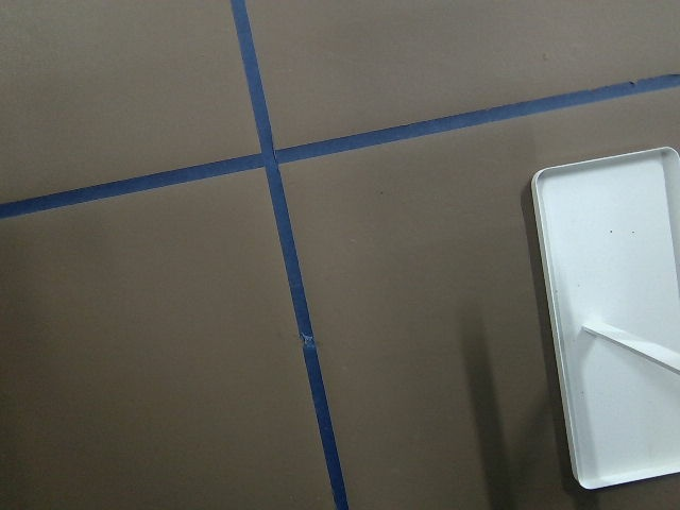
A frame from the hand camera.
What is the depth value of the spot at pixel [343, 309]? Use a full sentence.
Answer: Looking through the camera, the spot at pixel [343, 309] is about 36cm away.
Give me the range from the camera to the spot at pixel [334, 262]. Use a full sentence.
Answer: The spot at pixel [334, 262] appears at a camera distance of 36cm.
Quick one: depth of the spot at pixel [449, 275]? Use a full sentence.
Answer: The range from the camera to the spot at pixel [449, 275] is 36cm.
Please estimate how far the spot at pixel [449, 275] lies from the spot at pixel [343, 309]. Use a full sentence.
Answer: The spot at pixel [449, 275] and the spot at pixel [343, 309] are 8cm apart.
What is the depth value of the spot at pixel [160, 255]? Use a full sentence.
Answer: From the lens, the spot at pixel [160, 255] is about 36cm away.
need distance the spot at pixel [329, 145] to the spot at pixel [160, 255]
Use a full sentence.
Answer: The spot at pixel [160, 255] lies at a distance from the spot at pixel [329, 145] of about 15cm.
How far is the spot at pixel [334, 262] away from the spot at pixel [618, 464]? Use a full sentence.
Answer: The vector from the spot at pixel [334, 262] to the spot at pixel [618, 464] has a length of 27cm.
